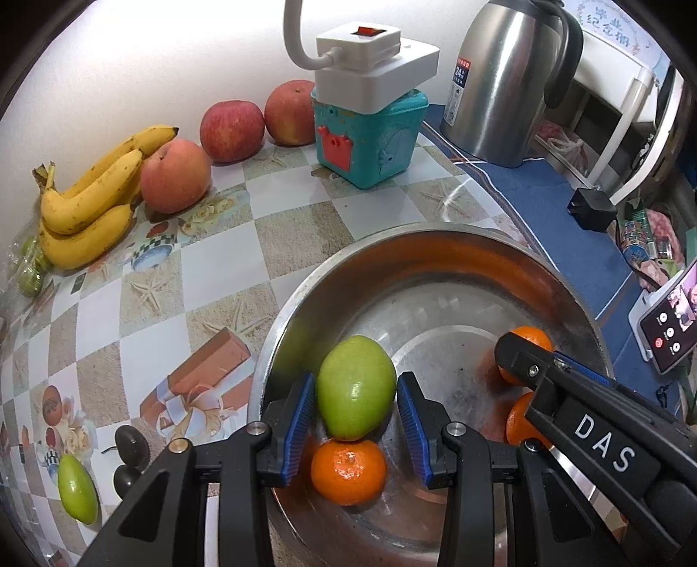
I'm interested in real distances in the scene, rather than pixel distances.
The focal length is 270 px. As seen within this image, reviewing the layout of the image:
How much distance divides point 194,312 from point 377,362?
12.9cm

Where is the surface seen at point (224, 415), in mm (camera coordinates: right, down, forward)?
(-76, 64, 137)

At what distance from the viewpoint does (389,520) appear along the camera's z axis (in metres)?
0.115

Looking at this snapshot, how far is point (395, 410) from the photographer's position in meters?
0.145

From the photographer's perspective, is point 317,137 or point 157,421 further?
point 317,137

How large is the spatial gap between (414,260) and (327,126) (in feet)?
0.440

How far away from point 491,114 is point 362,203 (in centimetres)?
20.6

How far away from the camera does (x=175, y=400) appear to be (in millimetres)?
136

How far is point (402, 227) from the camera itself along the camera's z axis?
0.525 feet

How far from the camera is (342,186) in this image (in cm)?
22.3

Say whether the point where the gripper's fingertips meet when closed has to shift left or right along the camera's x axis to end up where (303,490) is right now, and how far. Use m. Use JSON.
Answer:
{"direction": "left", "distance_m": 0.024}

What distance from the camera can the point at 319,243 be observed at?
0.626 feet

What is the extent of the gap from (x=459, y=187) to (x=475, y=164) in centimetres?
6.8

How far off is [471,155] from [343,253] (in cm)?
25.2

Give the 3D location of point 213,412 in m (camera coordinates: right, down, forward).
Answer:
(-0.084, 0.063, 0.137)

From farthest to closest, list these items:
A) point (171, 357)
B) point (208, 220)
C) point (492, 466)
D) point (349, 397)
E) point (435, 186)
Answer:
point (435, 186) > point (208, 220) > point (171, 357) > point (349, 397) > point (492, 466)

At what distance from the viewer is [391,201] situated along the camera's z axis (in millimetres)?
217

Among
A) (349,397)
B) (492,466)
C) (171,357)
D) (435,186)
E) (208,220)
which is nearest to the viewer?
(492,466)

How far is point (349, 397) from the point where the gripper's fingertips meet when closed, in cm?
1.9

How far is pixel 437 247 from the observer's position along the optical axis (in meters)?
0.167

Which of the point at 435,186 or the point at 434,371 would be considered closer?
the point at 434,371

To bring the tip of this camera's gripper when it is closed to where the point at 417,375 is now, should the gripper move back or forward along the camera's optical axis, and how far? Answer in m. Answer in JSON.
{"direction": "forward", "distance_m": 0.023}

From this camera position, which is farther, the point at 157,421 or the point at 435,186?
the point at 435,186

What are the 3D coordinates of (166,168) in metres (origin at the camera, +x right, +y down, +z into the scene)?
(-0.158, -0.117, 0.163)

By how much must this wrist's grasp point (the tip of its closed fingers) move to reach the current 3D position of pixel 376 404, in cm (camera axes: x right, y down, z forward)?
(1.0, 0.9, -1.7)

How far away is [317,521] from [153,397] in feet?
0.422

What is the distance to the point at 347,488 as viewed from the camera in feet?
0.330
